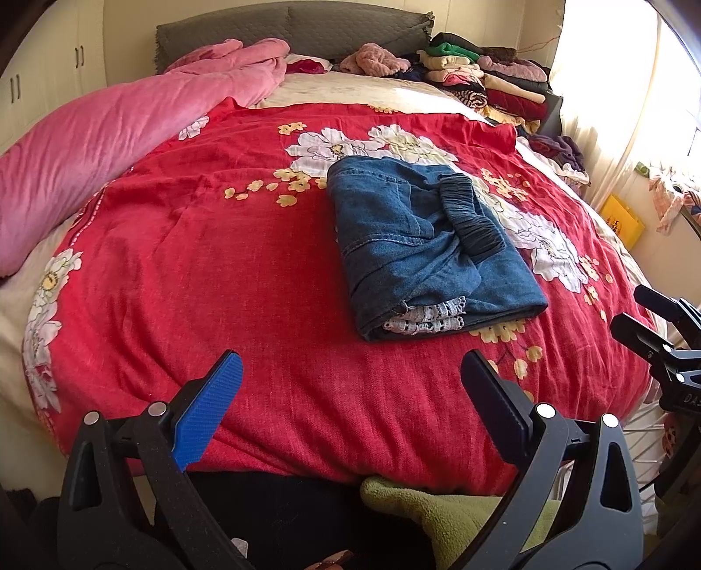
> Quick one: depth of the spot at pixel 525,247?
26.4 centimeters, roughly.
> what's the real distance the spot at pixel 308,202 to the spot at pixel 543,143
Best guess: 168.1 centimeters.
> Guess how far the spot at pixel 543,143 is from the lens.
Approximately 116.5 centimeters.
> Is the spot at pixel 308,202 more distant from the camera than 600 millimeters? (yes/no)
No
